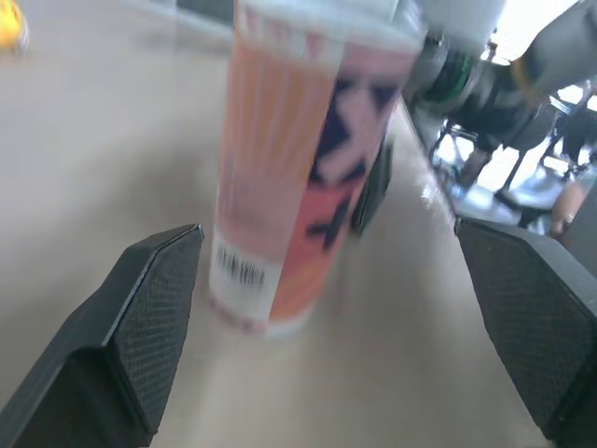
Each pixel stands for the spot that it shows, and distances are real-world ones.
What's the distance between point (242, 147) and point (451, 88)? around 345 mm
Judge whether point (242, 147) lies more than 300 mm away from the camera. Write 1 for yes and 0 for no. 0
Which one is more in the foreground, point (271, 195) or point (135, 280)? point (135, 280)
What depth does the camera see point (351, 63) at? around 113 mm
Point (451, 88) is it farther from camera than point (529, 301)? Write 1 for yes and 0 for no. 1
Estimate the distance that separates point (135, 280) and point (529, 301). around 75 mm
